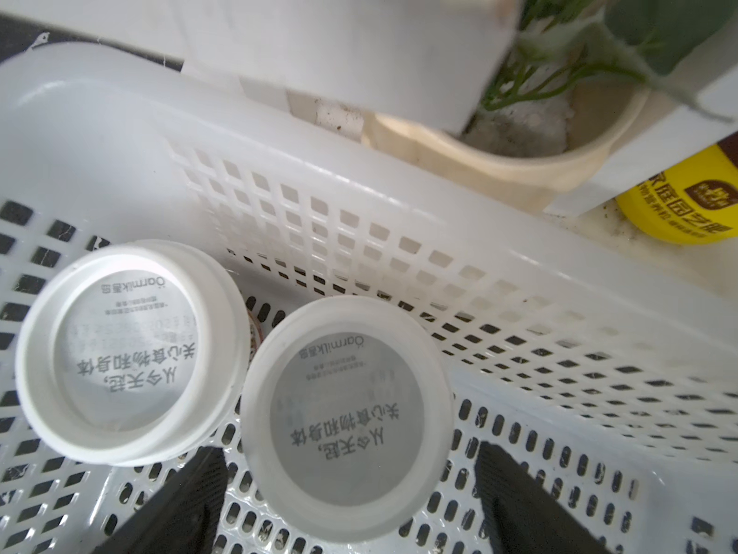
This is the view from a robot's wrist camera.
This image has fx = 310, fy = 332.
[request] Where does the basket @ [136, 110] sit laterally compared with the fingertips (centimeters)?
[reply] 6.7 to the left
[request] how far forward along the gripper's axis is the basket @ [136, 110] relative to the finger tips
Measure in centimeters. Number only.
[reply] 4.5
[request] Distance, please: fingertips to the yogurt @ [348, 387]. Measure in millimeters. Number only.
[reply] 20
